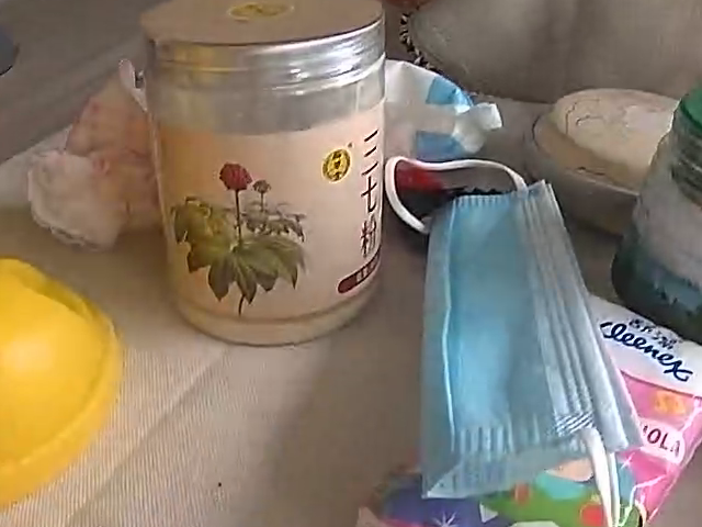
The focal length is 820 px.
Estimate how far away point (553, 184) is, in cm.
31.3
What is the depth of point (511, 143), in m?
0.35
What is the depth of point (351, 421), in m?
0.24
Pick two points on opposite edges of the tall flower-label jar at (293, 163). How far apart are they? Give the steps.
Actual span ≈ 7.0 cm
Edge pixels: (155, 166), (383, 162)
Span in the image = √((383 - 155)² + (166 - 162)²) = 228 px
